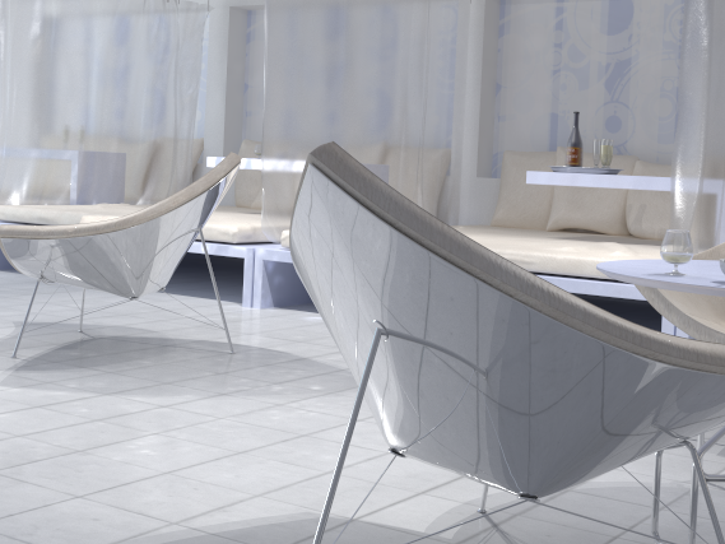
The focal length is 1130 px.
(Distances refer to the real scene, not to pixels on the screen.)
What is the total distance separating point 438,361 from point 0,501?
1.15m

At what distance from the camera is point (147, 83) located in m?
7.99

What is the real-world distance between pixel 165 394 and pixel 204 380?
260 millimetres

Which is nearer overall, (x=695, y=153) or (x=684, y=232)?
(x=684, y=232)

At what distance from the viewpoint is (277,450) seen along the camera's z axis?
2.92 m

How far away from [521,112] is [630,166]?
0.96 m

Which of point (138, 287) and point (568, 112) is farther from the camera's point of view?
point (568, 112)

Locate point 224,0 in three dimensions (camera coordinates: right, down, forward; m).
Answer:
(-1.03, -2.03, 8.45)

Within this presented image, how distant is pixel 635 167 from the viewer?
256 inches

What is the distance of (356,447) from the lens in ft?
9.72

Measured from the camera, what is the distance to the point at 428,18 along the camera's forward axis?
22.2 feet

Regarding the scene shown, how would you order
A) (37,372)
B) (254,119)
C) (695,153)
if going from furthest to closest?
(254,119) > (695,153) > (37,372)

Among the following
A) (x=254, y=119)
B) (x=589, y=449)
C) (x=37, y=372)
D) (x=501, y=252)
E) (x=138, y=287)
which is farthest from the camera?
(x=254, y=119)

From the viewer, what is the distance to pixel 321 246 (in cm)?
182

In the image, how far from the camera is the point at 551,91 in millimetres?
7122

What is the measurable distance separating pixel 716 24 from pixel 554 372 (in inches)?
133

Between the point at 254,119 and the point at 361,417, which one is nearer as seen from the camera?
the point at 361,417

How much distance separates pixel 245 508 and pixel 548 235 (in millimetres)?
4116

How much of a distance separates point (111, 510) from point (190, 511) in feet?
0.52

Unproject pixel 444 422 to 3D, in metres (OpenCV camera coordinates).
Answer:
(0.13, 0.24, 1.83)

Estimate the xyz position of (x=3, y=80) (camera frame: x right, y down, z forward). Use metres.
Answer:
(-2.17, -1.17, 6.99)

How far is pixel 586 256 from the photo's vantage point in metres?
4.69

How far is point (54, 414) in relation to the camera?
3235 millimetres
